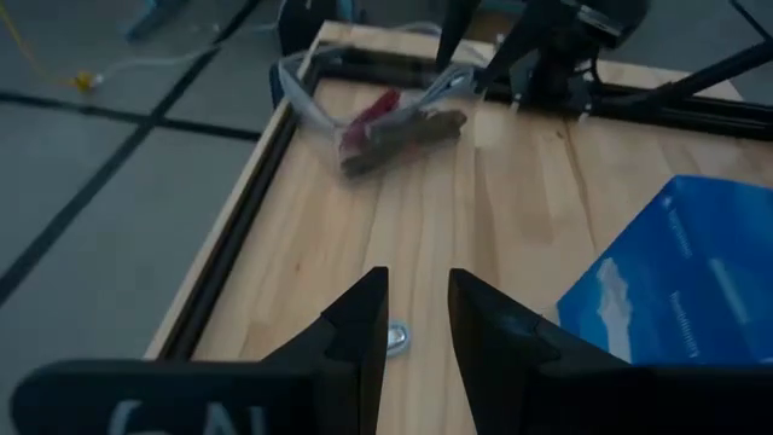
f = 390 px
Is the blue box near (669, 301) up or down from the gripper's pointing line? It's down.
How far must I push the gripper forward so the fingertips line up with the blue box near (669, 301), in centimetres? 11.7 cm.
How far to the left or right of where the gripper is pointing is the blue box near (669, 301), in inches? Approximately 6.6 in to the right.
